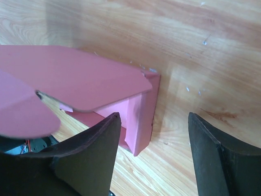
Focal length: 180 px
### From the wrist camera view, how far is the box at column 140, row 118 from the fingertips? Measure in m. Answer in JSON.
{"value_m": 0.013}

